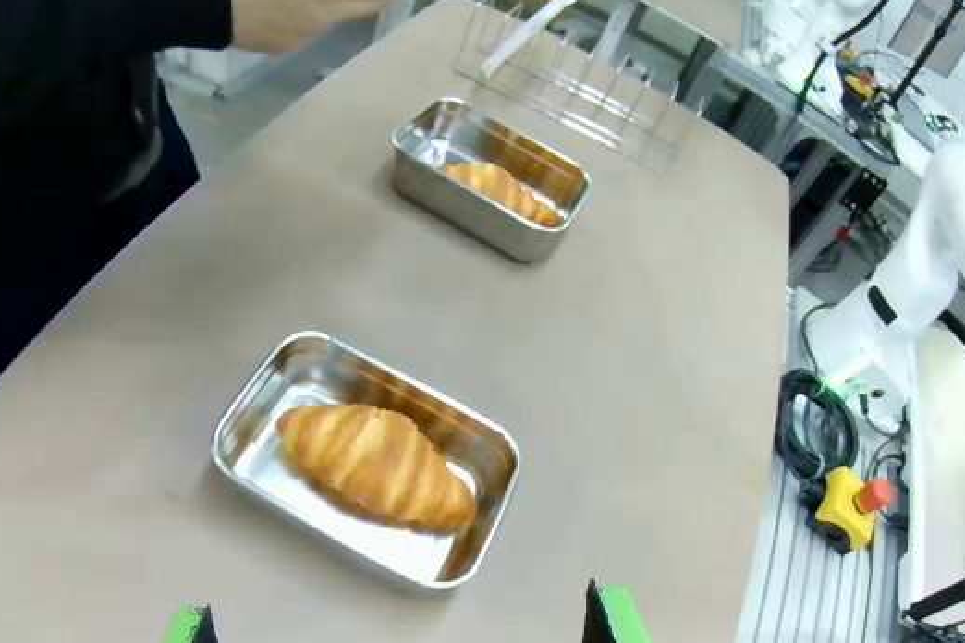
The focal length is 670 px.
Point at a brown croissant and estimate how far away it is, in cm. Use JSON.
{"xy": [487, 180], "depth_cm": 61.4}
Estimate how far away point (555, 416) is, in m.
0.541
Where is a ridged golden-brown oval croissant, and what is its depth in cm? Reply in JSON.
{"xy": [368, 453], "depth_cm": 43.7}
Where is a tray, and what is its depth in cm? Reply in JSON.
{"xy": [309, 368], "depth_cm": 48.5}
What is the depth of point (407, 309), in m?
0.562
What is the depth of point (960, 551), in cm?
68.4
